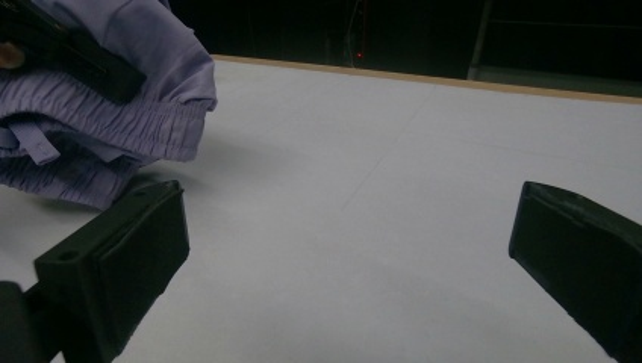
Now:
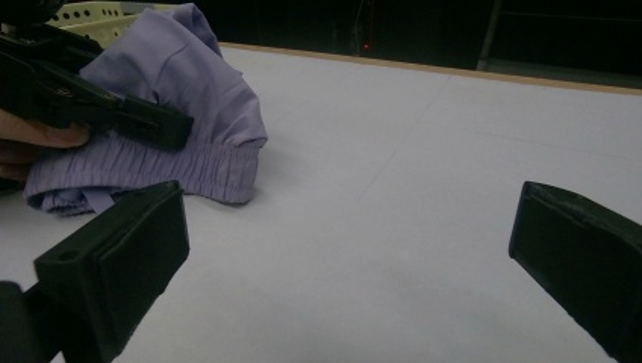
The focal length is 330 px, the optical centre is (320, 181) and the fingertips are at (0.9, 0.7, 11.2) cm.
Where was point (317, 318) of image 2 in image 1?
[299, 324]
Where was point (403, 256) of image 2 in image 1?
[390, 261]
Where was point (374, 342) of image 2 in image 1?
[357, 347]
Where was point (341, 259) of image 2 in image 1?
[327, 264]
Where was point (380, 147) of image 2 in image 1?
[366, 156]
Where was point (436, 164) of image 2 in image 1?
[421, 172]
